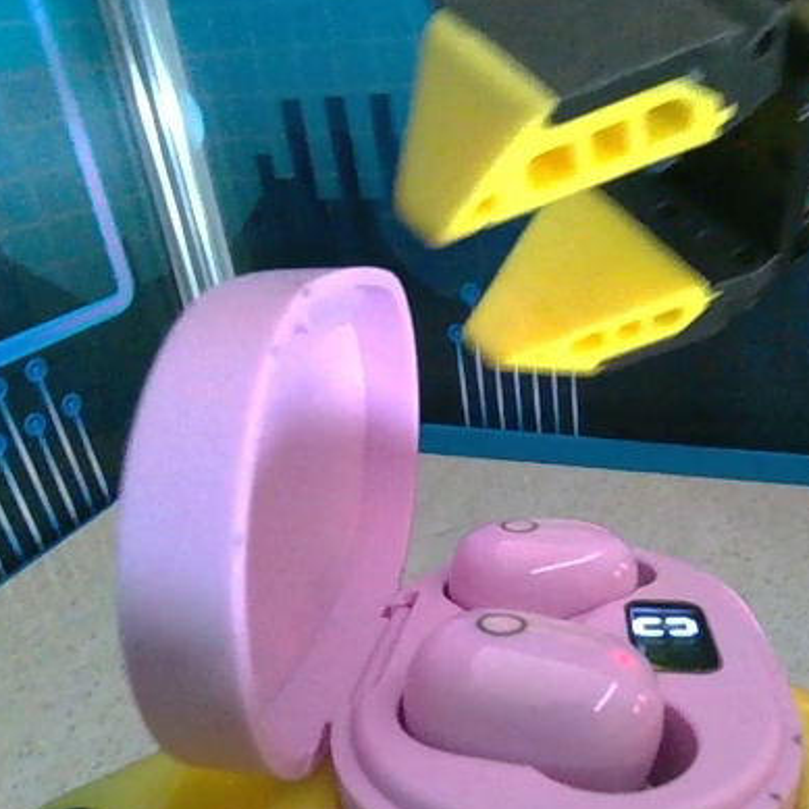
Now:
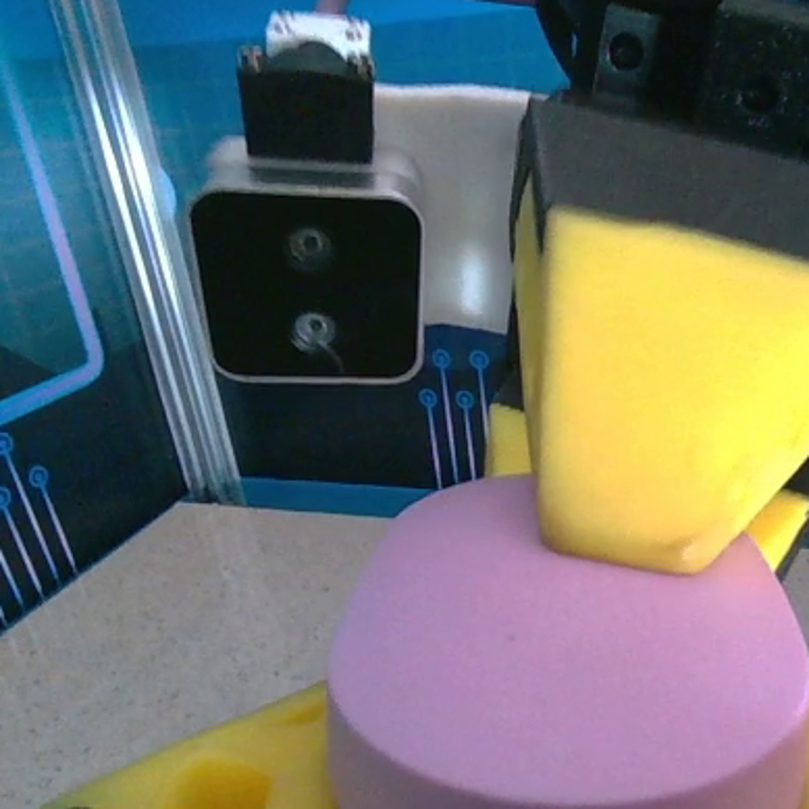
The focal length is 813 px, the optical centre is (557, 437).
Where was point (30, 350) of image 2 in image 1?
[60, 277]
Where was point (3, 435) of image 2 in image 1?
[36, 362]
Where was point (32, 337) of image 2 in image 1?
[62, 264]
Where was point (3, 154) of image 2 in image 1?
[31, 77]
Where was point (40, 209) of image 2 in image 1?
[69, 134]
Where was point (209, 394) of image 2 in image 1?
hidden
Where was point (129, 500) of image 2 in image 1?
hidden
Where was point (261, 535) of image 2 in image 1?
hidden
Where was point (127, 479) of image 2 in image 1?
hidden
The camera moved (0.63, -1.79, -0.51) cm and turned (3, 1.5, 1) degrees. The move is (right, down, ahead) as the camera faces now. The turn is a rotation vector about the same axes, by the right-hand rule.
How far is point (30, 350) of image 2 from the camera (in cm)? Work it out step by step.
Same point in image 1: (60, 277)
Lens distortion: small
Without the rotation = (60, 277) rotated by (-3, -1.5, -1) degrees = (32, 327)
Disparity in y = 327 − 350 = -23 px
Pixels from centre = 327 − 437 = -110 px
Depth = (focal length × move down − pixels from centre × move ahead) / disparity = (813 × (-1.79) − (-110) × (-0.51)) / (-23) = (-1455.27 − 56.1) / (-23) = -1511.37 / (-23) = 65.7 cm
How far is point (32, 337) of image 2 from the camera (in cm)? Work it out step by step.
Same point in image 1: (62, 264)
Lens distortion: small
Without the rotation = (62, 264) rotated by (-3, -1.5, -1) degrees = (35, 314)
Disparity in y = 314 − 337 = -23 px
Pixels from centre = 314 − 437 = -123 px
Depth = (focal length × move down − pixels from centre × move ahead) / disparity = (813 × (-1.79) − (-123) × (-0.51)) / (-23) = (-1455.27 − 62.73) / (-23) = -1518 / (-23) = 66.0 cm
